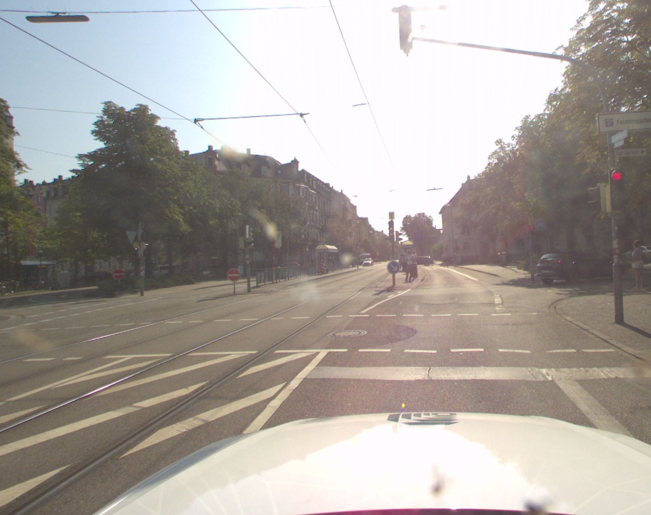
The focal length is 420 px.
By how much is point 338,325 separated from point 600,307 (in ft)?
21.5

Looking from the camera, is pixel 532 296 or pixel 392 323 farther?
pixel 532 296

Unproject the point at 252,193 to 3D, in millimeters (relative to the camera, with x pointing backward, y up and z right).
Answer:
(-54078, 7562, -8106)

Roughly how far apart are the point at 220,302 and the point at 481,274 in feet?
64.2

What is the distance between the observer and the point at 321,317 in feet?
37.1

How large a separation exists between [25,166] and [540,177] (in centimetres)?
3789

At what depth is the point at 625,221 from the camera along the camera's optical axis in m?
49.7

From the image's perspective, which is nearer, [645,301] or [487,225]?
[645,301]

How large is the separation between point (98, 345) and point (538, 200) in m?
25.1

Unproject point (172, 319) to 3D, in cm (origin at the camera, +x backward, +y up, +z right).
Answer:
(-1319, -172, -409)

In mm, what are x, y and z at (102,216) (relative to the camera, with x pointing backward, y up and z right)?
(-33389, 2816, -14767)

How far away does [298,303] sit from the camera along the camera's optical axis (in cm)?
1563

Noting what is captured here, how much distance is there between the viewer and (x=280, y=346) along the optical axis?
772 centimetres

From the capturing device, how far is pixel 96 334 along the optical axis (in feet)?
36.9

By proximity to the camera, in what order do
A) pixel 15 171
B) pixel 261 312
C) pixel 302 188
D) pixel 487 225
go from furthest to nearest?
pixel 302 188, pixel 487 225, pixel 15 171, pixel 261 312

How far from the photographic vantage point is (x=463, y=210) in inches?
2689

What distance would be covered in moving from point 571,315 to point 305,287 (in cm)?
1749

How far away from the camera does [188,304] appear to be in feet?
61.5

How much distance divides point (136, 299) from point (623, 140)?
23198mm

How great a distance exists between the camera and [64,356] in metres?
8.47

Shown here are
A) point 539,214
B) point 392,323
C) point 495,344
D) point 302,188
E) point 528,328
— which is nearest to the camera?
point 495,344

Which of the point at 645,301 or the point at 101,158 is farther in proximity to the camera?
the point at 101,158

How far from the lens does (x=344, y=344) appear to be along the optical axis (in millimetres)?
7449
